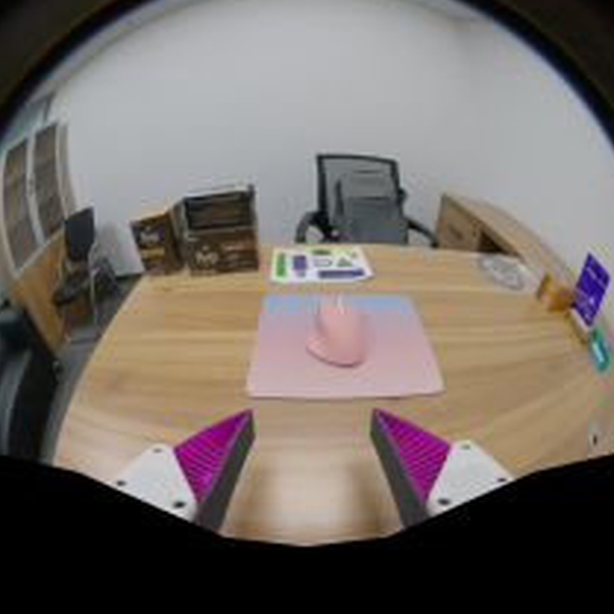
Pixel (368, 189) or pixel (439, 409): which one is farther away from the camera? Answer in a sentence. -> It's pixel (368, 189).
Pixel (433, 307) or pixel (268, 136): which one is farther away from the camera? Answer in a sentence. -> It's pixel (268, 136).
Pixel (401, 362) or pixel (456, 307): which one is farther away from the camera? Answer in a sentence. -> It's pixel (456, 307).
